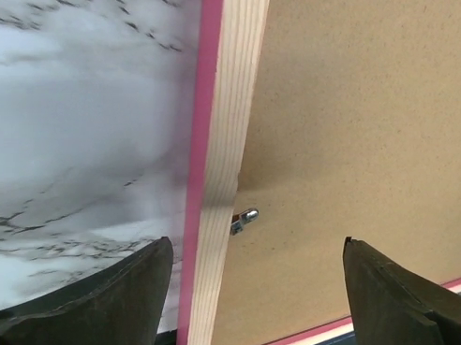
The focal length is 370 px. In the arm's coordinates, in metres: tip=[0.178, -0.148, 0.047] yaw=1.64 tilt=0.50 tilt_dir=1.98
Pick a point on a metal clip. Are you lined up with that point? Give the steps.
Metal clip: at (241, 219)
Going straight down, the gripper lands at: (238, 214)
Gap right in the image ≈ 0.004 m
Gap up in the image ≈ -0.013 m
Image right, in the arm's axes = (cos(yaw), sin(yaw)) = (cos(1.64), sin(1.64)) = (-0.069, 0.998)
Image up, in the arm's axes = (-sin(yaw), cos(yaw)) = (-0.998, -0.069)
Move = gap right × image right + gap up × image up = 0.004 × (-0.069, 0.998) + (-0.013) × (-0.998, -0.069) = (0.013, 0.005) m
Goal = tip + move = (0.178, -0.148) + (0.013, 0.005) = (0.191, -0.143) m
Distance to move = √(0.013² + 0.005²) = 0.014 m
Lined up (within 0.02 m)? 0.014 < 0.02, so yes
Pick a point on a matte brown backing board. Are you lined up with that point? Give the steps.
Matte brown backing board: at (411, 128)
Going straight down, the gripper lands at: (238, 214)
Gap right in the image ≈ 0.105 m
Gap up in the image ≈ 0.013 m
Image right, in the arm's axes = (cos(yaw), sin(yaw)) = (cos(1.64), sin(1.64)) = (-0.069, 0.998)
Image up, in the arm's axes = (-sin(yaw), cos(yaw)) = (-0.998, -0.069)
Move = gap right × image right + gap up × image up = 0.105 × (-0.069, 0.998) + 0.013 × (-0.998, -0.069) = (-0.020, 0.104) m
Goal = tip + move = (0.178, -0.148) + (-0.020, 0.104) = (0.158, -0.044) m
Distance to move = √((-0.020)² + 0.104²) = 0.106 m
Lined up (within 0.02 m)? 0.106 ≥ 0.02, so no
